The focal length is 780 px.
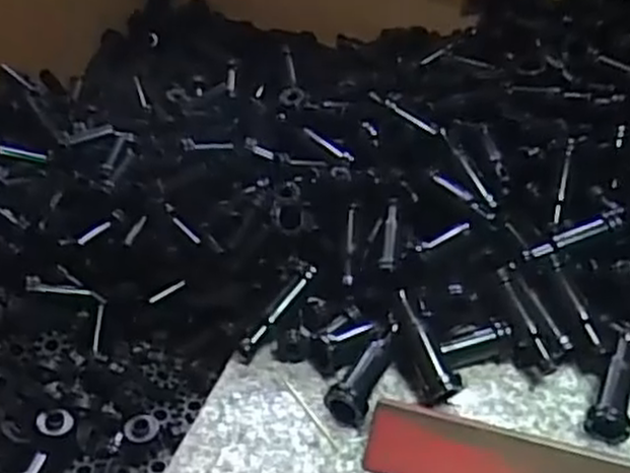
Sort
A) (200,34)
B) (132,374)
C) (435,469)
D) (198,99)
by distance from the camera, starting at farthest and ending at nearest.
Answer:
(200,34) > (198,99) > (132,374) > (435,469)

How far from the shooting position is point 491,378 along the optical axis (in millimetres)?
463

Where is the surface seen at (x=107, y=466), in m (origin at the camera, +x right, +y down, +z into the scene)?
(-0.110, 0.121, 0.412)

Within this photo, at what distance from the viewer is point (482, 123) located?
55.2 centimetres

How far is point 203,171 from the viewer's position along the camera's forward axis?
1.642ft

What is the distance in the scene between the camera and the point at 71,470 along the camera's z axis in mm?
417

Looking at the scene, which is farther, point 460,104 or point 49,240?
point 460,104

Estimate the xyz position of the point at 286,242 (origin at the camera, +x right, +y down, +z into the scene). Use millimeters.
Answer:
(-18, 4, 507)

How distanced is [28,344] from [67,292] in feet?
0.136

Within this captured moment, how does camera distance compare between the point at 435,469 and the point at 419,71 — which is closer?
the point at 435,469

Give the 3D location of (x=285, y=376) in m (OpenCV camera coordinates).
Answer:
(-0.017, 0.082, 0.457)

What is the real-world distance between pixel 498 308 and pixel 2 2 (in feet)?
1.385

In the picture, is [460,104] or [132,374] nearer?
[132,374]

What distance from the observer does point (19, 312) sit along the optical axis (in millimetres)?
452

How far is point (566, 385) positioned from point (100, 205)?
308mm

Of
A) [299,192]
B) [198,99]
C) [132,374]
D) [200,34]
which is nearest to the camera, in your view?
[132,374]

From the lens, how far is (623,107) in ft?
1.813

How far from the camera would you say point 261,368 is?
0.462 meters

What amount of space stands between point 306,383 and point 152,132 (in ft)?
0.717

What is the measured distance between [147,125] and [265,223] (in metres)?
0.133

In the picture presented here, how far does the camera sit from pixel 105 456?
42.4 centimetres

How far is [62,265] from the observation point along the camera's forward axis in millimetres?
489
